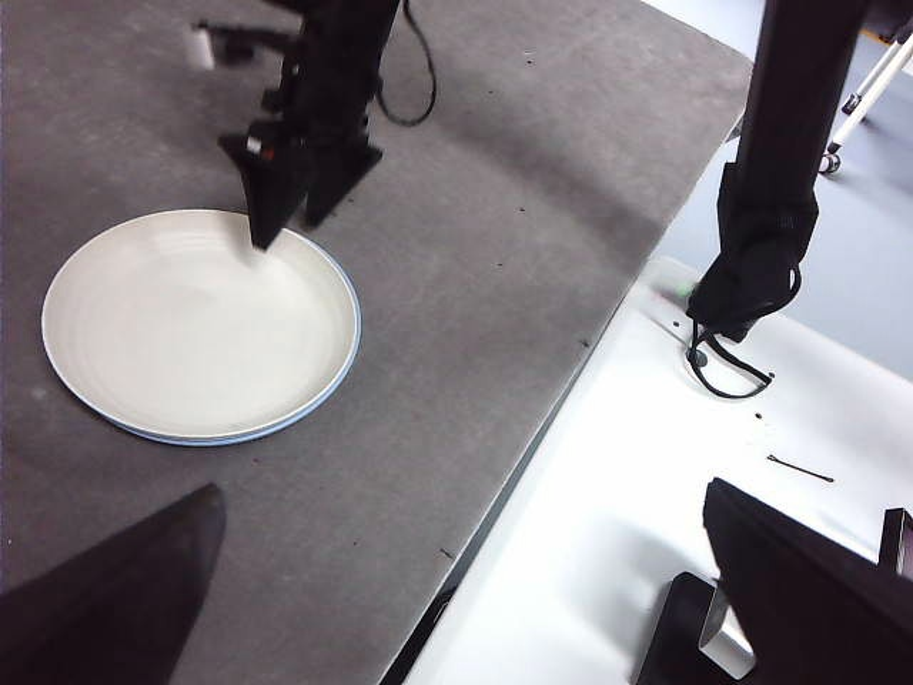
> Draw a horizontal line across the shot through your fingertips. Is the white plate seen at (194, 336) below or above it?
above
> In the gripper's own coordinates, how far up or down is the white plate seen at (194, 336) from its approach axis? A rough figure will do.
down: 9 centimeters
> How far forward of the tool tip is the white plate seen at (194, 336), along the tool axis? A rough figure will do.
35 centimeters
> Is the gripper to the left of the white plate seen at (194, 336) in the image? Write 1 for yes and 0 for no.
0
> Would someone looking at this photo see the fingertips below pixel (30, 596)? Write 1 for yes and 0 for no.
0
